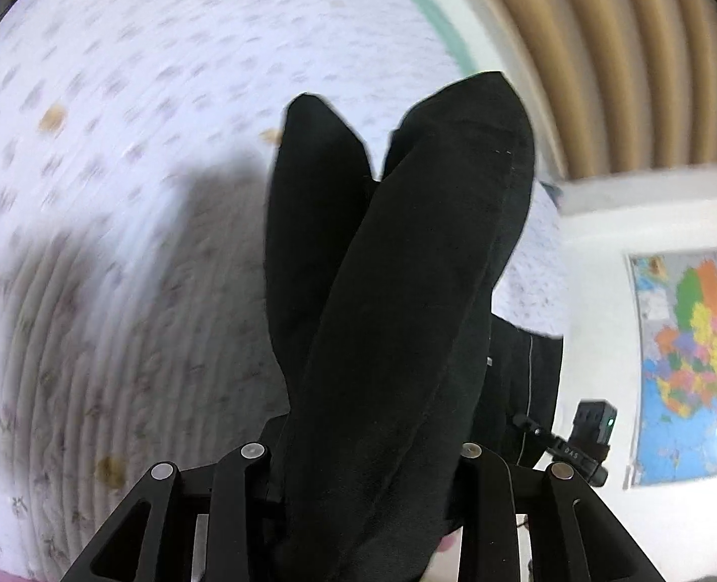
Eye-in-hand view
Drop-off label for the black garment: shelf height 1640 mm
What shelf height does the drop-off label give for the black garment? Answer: The label gives a shelf height of 1640 mm.
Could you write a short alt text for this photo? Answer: A gripper holds up a piece of black clothing above a pale, patterned bed cover, with a colourful map on the wall nearby.
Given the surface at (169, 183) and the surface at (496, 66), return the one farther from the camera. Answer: the surface at (496, 66)
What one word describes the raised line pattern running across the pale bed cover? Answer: Ridged
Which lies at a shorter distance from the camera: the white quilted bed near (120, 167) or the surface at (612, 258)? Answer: the white quilted bed near (120, 167)
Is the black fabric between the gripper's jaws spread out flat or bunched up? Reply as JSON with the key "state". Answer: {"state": "bunched up"}
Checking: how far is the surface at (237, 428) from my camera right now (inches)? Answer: 8.3 in
